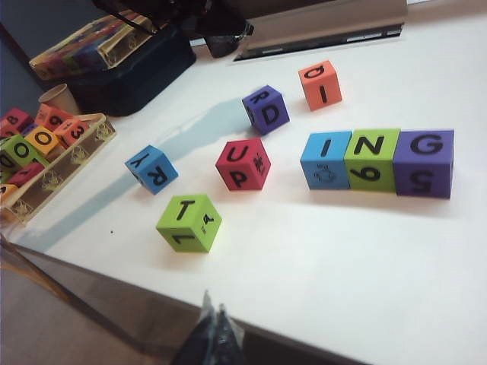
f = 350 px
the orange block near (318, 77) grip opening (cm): 5.1
